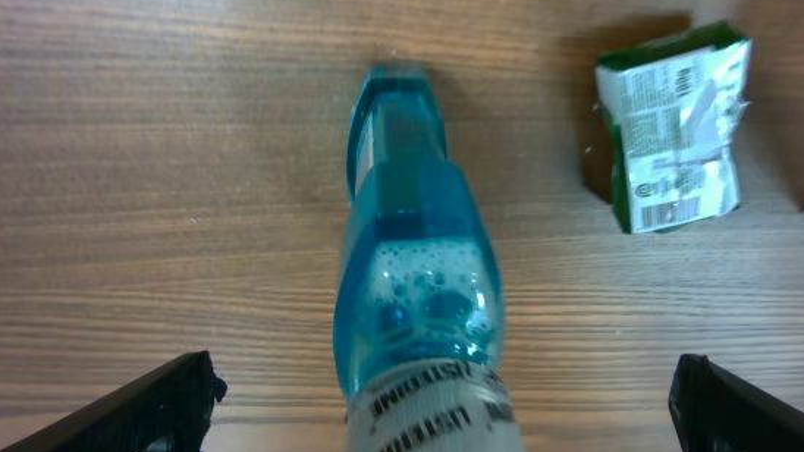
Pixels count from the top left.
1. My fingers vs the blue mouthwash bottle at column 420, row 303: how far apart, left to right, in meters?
left by 0.004 m
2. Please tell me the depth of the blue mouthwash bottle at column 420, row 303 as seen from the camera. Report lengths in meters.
0.090 m
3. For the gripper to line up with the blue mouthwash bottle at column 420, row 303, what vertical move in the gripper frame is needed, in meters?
up by 0.017 m
